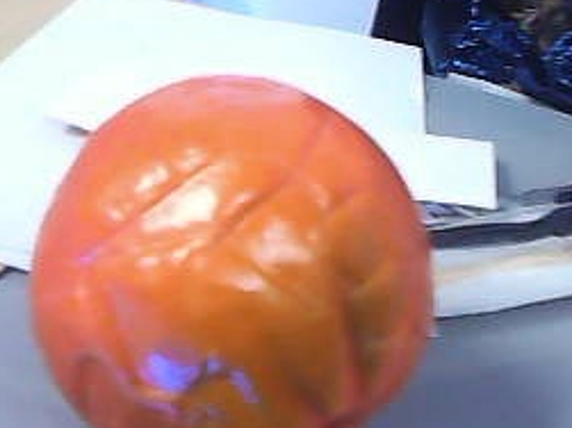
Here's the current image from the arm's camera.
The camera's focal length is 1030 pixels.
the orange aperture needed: 7 centimetres
